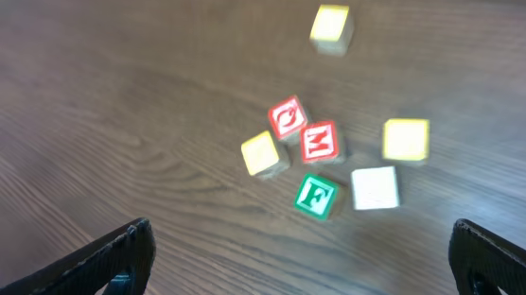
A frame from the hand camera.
the yellow-topped cube located at (407, 130) measured width (m)	0.03
the green block real width (m)	0.03
which nearer the yellow-topped cube located at (407, 130) vs the red-printed cube located at (289, 116)	yellow-topped cube
the red-printed cube located at (289, 116) est. width (m)	0.03
